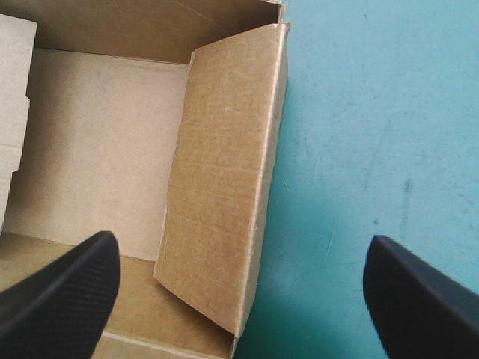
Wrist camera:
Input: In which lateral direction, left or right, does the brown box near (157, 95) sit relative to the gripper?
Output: left
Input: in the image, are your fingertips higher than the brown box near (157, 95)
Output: no
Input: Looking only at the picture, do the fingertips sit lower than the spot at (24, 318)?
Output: no
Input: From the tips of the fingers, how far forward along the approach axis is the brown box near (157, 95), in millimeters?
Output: 230 mm
